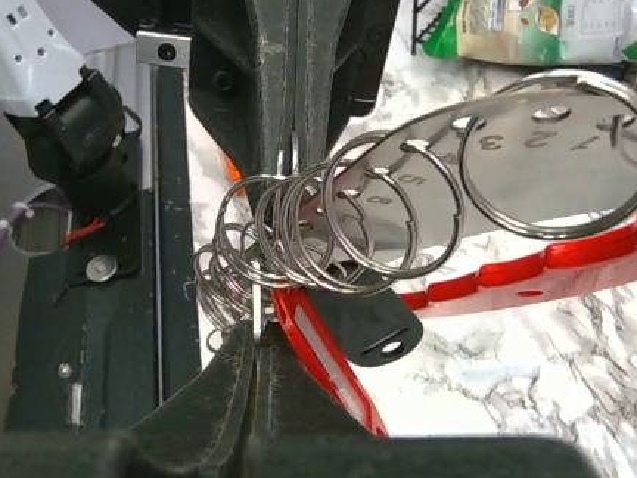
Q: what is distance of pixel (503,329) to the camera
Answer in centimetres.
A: 44.8 centimetres.
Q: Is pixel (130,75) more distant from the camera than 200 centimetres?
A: No.
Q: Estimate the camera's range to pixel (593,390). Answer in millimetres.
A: 411 millimetres.
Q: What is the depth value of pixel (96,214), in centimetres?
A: 55.4 centimetres.
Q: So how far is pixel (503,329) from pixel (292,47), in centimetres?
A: 37.0 centimetres.
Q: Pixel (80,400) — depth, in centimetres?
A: 44.6 centimetres.
